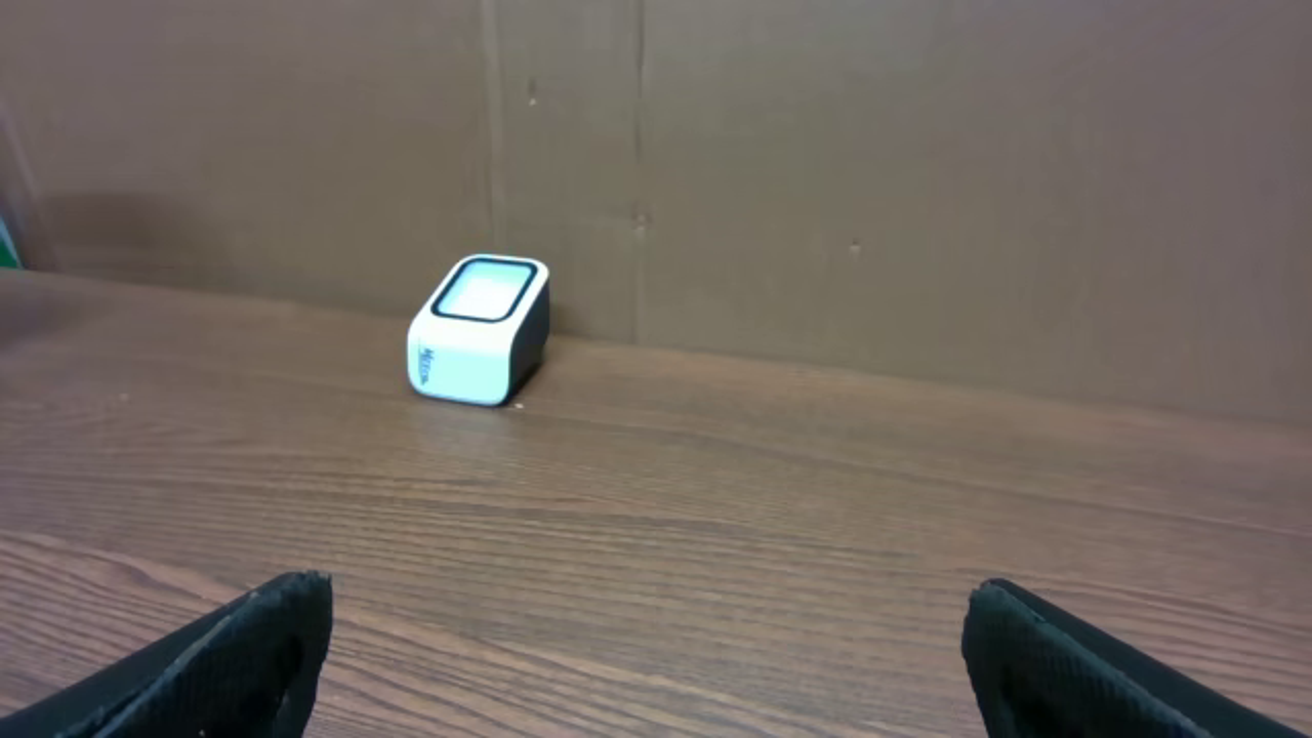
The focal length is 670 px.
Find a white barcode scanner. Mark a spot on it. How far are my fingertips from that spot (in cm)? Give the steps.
Where the fingertips would meet: at (649, 610), depth ≈ 9.5 cm
White barcode scanner: at (480, 326), depth ≈ 52.2 cm
Ahead = object depth - fingertip depth = 52.2 - 9.5 = 42.7 cm
Right of the fingertips ≈ -13.3 cm
Down from the fingertips ≈ -6.6 cm
Distance = sqrt(ahead^2 + right^2 + down^2) = sqrt(42.7^2 + (-13.3)^2 + (-6.6)^2) = 45.2 cm
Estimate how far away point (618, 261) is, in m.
0.631
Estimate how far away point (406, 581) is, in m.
0.356
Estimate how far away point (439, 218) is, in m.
0.661
